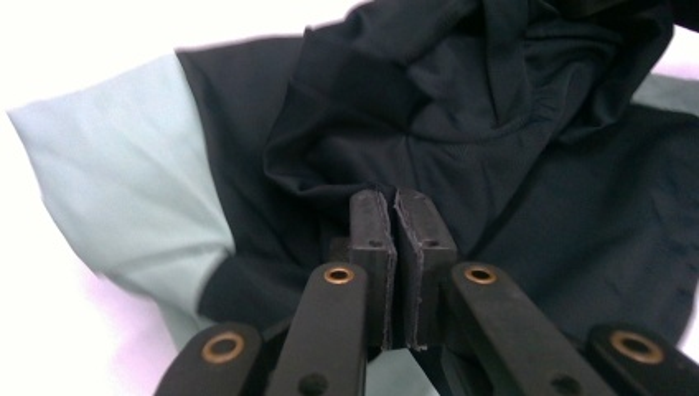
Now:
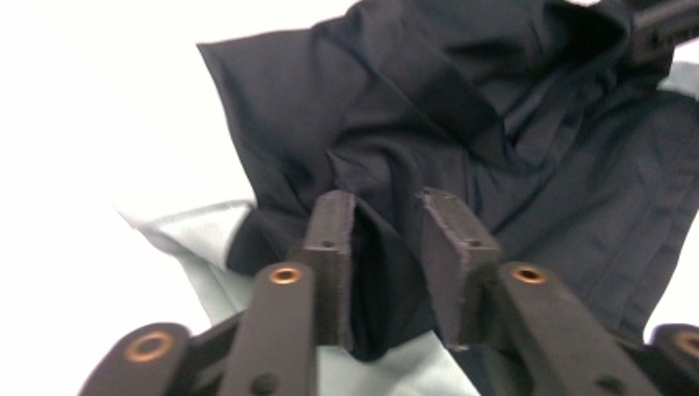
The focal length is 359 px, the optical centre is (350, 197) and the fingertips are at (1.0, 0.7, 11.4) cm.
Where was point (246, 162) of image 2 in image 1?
[224, 197]
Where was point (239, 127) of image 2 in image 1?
[220, 153]
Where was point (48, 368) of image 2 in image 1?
out of view
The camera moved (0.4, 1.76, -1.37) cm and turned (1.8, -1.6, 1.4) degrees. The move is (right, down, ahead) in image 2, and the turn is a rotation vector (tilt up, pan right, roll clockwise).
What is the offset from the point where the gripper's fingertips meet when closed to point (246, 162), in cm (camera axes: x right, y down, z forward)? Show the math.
Match in image 1: (224, 197)
Lens distortion: small
With the camera's turn undone = (224, 197) rotated by (-1.8, 1.6, -1.4) degrees = (235, 211)
Disparity in y = 211 - 162 = 49 px
Pixels from centre = 211 - 197 = 14 px
Depth = (focal length · move down - pixels from centre · move ahead) / disparity = (359 · 1.76 - 14 · (-1.37)) / 49 = (631.84 - (-19.18)) / 49 = 651.02 / 49 = 13.3 cm
Right of the camera = (x - centre x) · depth / focal length = (246 - 350) · 13.3 / 359 = -3.9 cm
Down from the camera = (y - centre y) · depth / focal length = (162 - 197) · 13.3 / 359 = -1.3 cm
Offset = (right, down, depth) - fingertips = (-3.9, -1.3, 13.3) - (1.0, 0.7, 11.4) = (-4.9, -2.0, 1.9) cm
Is that point where the fingertips would close? no
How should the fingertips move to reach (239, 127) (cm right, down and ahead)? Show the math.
Match in image 1: (220, 153)
Lens distortion: small
With the camera's turn undone = (220, 153) rotated by (-1.8, 1.6, -1.4) degrees = (231, 168)
Disparity in y = 168 - 127 = 41 px
Pixels from centre = 168 - 197 = -29 px
Depth = (focal length · move down - pixels from centre · move ahead) / disparity = (359 · 1.76 - (-29) · (-1.37)) / 41 = (631.84 - 39.73) / 41 = 592.11 / 41 = 14.4 cm
Right of the camera = (x - centre x) · depth / focal length = (239 - 350) · 14.4 / 359 = -4.5 cm
Down from the camera = (y - centre y) · depth / focal length = (127 - 197) · 14.4 / 359 = -2.8 cm
Offset = (right, down, depth) - fingertips = (-4.5, -2.8, 14.4) - (1.0, 0.7, 11.4) = (-5.5, -3.5, 3.0) cm
Is that point where the fingertips would close? no
